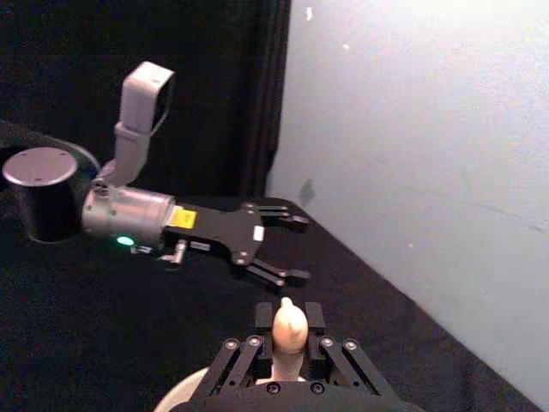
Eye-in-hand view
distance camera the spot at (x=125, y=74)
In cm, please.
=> about 79.4 centimeters
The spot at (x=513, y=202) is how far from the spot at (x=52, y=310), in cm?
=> about 55.1 centimeters
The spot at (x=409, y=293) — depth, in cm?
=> about 53.2 centimeters
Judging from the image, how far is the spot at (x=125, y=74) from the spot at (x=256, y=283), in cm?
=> about 69.1 centimeters
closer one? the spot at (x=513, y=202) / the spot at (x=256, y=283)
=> the spot at (x=256, y=283)
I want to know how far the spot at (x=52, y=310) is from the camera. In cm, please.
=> about 38.9 centimeters
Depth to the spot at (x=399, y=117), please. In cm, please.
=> about 55.2 centimeters
